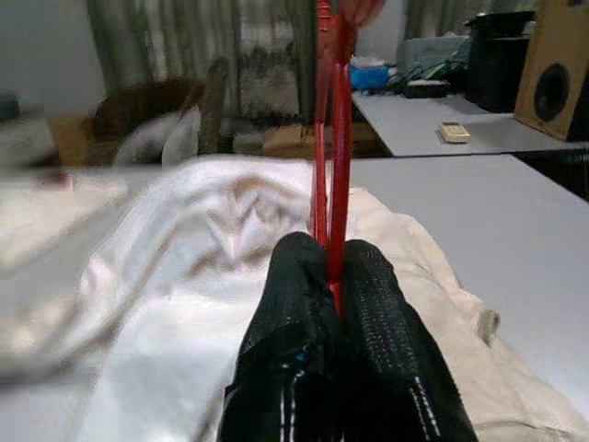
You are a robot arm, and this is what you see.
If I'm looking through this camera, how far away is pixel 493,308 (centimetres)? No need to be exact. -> about 35 cm
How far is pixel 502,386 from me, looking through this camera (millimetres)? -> about 183 mm
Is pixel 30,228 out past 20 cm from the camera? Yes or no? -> yes
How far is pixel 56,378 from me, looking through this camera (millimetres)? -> about 304 mm
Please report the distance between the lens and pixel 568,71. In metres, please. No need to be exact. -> about 0.73 m
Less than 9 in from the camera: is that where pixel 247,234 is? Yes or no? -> no
